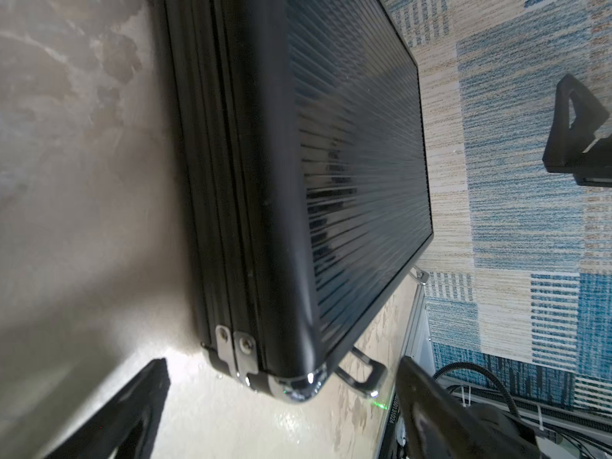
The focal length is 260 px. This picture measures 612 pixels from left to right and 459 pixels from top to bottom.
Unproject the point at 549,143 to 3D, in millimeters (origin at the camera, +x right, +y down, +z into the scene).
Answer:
(259, -87, 299)

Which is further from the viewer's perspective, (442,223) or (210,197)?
(442,223)

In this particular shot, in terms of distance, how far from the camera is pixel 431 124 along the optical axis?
50.5cm

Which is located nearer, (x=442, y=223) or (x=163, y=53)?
(x=163, y=53)

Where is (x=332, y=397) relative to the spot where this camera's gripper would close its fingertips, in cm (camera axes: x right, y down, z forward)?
(3.2, 9.4, 14.3)

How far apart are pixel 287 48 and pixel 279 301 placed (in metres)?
0.09

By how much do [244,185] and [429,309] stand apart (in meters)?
0.68

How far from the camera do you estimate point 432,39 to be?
1.502 feet

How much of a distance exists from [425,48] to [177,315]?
0.56 metres

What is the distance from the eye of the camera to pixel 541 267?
1.664 ft

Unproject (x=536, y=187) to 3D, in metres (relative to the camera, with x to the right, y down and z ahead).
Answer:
(0.383, -0.067, 0.467)

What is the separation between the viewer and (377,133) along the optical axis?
176mm

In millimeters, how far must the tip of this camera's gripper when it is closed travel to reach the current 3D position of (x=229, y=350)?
22

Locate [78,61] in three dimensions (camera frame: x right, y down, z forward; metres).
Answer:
(-0.082, -0.056, 0.083)

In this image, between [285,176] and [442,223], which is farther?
[442,223]

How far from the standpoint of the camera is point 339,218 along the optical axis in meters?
0.12

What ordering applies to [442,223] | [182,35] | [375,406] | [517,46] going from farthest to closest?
[442,223], [517,46], [375,406], [182,35]

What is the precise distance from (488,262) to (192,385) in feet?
1.95

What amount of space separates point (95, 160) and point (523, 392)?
0.85m

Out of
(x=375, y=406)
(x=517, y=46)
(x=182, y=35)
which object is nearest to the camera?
(x=182, y=35)

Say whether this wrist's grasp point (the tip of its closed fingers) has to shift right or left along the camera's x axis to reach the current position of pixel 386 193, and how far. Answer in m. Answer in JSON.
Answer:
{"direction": "right", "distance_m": 0.063}

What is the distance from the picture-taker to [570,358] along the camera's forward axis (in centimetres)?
54.8

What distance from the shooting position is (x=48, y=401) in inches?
2.99

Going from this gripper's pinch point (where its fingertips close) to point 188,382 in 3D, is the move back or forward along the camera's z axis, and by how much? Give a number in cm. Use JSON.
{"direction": "forward", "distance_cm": 2.2}

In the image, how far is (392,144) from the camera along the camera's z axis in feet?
0.66

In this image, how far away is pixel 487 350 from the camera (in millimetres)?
626
